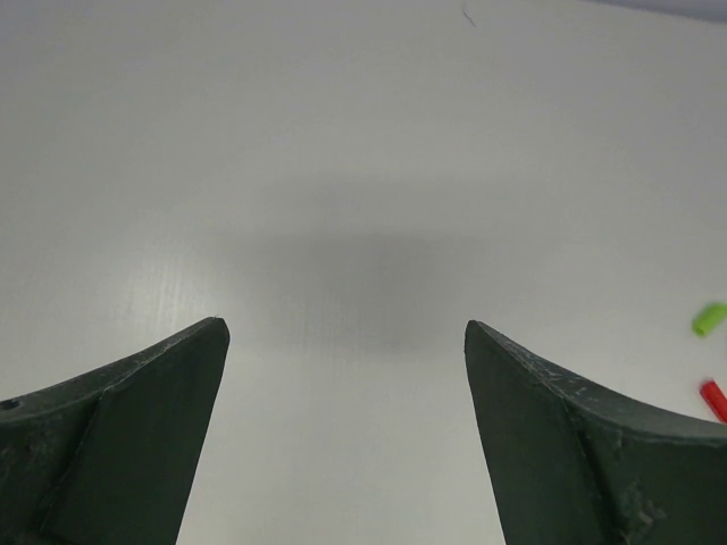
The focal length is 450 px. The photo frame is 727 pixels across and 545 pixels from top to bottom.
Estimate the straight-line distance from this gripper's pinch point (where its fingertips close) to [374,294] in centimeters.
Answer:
21.2

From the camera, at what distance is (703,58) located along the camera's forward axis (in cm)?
53.7

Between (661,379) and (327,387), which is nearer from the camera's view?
(327,387)

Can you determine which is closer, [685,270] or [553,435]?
[553,435]

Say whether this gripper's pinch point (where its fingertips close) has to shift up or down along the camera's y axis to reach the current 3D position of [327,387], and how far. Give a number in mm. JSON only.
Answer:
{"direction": "down", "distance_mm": 64}

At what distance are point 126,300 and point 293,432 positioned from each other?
0.515ft

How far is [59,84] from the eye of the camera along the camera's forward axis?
1.247 feet

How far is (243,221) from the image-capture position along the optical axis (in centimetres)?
36.4

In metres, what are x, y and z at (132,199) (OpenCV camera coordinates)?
(-0.185, -0.061, 0.355)

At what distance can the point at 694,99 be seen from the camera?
51.0 cm

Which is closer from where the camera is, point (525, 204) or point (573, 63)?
point (525, 204)

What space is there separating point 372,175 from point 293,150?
7.3 cm

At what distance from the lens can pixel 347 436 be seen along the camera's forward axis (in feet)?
1.049

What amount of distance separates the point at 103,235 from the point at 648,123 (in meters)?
0.551

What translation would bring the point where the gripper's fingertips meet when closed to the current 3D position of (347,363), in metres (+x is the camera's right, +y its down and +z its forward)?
(-0.013, 0.048, 0.189)

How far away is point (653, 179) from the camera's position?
45.6cm

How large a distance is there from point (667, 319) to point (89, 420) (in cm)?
45.9

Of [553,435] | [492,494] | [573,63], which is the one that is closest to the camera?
[553,435]

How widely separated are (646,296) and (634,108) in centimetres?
22.5

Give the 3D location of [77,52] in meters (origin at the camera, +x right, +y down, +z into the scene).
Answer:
(-0.255, -0.200, 0.394)

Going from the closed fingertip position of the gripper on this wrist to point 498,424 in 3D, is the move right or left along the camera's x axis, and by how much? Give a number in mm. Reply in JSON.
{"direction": "right", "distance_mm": 33}

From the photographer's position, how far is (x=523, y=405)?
0.096 meters

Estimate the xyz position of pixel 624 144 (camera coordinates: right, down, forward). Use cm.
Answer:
(27.8, -13.9, 46.7)

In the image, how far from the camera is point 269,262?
14.00 inches

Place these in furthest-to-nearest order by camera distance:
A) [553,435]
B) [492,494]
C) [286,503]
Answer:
[492,494] > [286,503] > [553,435]

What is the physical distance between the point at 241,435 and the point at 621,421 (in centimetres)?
28.5

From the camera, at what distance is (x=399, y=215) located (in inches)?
15.39
